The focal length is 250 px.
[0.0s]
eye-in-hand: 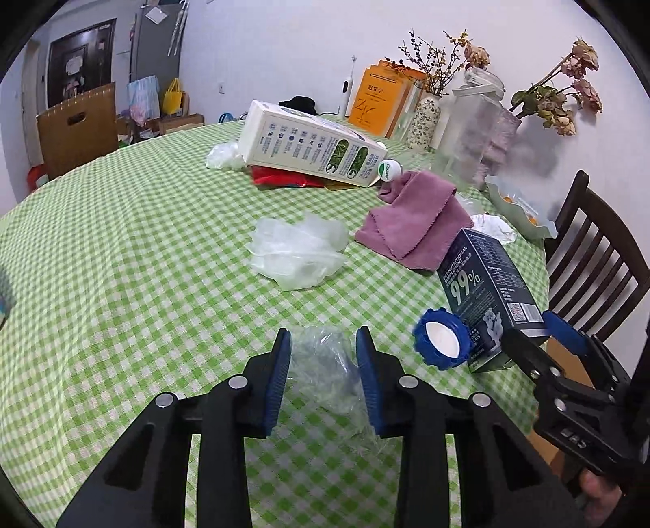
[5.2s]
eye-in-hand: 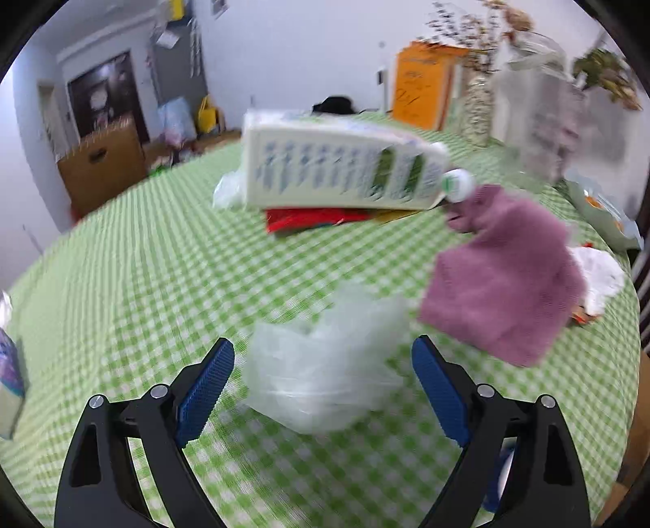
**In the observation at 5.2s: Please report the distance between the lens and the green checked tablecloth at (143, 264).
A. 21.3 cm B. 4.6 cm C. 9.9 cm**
A

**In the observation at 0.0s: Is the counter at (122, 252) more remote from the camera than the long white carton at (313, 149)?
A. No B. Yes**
A

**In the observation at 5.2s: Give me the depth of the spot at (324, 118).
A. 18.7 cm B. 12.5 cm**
A

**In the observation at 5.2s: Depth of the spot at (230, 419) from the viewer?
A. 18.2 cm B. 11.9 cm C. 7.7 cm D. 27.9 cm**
B

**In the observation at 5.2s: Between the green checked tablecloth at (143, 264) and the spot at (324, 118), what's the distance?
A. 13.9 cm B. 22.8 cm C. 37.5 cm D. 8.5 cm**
B

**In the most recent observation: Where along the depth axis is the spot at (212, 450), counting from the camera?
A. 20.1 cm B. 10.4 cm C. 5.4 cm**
B

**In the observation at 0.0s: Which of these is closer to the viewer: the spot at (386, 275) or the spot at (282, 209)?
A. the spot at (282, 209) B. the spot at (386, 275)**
B

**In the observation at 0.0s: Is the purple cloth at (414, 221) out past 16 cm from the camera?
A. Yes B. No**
A

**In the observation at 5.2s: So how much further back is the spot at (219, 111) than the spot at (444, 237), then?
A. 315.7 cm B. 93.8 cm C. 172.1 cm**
C

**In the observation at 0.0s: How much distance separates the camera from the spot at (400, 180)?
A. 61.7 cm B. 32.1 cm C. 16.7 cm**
B

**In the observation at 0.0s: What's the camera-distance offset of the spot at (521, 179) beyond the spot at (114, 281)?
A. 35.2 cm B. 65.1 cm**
A

